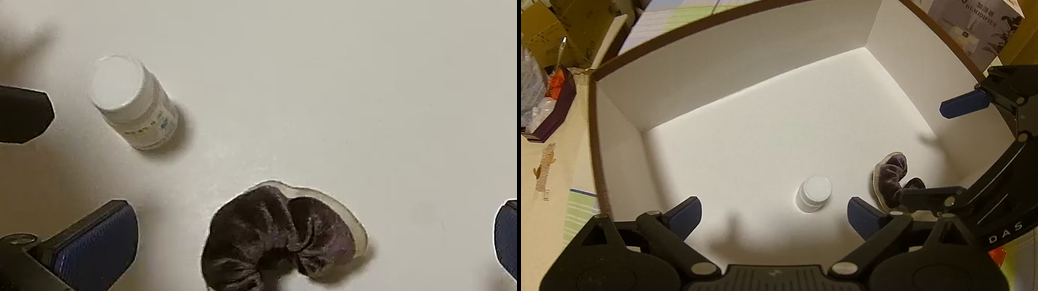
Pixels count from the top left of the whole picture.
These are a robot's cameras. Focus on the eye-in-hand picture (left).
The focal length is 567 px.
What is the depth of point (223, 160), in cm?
25.1
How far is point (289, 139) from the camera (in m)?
0.25
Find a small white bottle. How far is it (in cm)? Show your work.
Pixel: (136, 103)
Opposite edges: (108, 124), (158, 80)
Size in pixels = sqrt((158 - 108)^2 + (124 - 80)^2) = 67 px
Real size: about 2.7 cm
Depth = focal length * real size / size in pixels = 567 * 2.7 / 67 = 22.8 cm
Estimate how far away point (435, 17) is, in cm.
27.2
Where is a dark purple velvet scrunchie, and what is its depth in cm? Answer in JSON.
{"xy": [279, 261], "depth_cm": 21.6}
